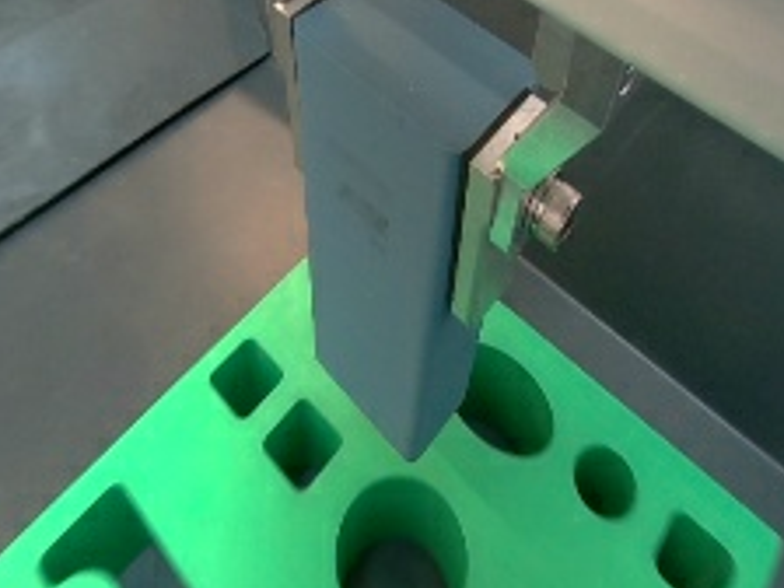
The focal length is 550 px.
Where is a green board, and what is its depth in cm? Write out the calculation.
Position in the image: (572, 561)
Edges: (40, 519), (757, 519)
Span in pixels = 757 - 40 = 717 px
Physical span ≈ 29.4 cm
Depth = focal length × physical span / span in pixels = 550 × 29.4 / 717 = 22.6 cm
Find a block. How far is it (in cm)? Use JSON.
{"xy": [397, 85], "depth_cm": 11.8}
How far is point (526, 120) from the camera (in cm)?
11.4
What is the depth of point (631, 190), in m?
0.30
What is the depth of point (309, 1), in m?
0.13
